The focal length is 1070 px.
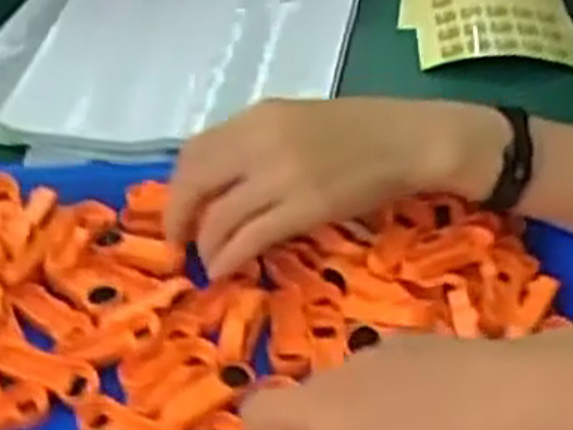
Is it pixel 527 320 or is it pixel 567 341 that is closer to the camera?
pixel 567 341

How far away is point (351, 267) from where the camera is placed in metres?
0.524

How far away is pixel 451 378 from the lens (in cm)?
36.2

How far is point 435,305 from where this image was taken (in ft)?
1.634

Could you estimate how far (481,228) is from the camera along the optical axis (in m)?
0.533

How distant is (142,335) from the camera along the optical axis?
0.489 metres

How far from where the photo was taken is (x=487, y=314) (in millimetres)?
492

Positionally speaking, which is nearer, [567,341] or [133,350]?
[567,341]

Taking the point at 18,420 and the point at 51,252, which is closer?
the point at 18,420

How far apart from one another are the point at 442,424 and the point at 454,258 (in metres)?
0.178

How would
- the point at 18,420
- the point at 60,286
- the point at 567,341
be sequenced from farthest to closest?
the point at 60,286
the point at 18,420
the point at 567,341

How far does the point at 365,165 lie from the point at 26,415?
0.625 feet

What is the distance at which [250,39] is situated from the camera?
86.1 cm

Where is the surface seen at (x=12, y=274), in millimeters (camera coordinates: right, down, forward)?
(-134, 29, 513)

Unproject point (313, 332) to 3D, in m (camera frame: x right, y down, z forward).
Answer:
(0.012, 0.055, 0.505)

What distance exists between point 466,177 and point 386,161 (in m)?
0.043

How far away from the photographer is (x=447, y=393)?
0.361m

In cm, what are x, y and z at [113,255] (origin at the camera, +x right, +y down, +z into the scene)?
(-8.8, 2.0, 54.2)

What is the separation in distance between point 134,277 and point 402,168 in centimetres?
14.4

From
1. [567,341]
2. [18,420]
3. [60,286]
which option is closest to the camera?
[567,341]

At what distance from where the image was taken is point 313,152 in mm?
490

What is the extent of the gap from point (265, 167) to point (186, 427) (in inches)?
5.00

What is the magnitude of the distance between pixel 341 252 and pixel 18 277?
0.522 ft
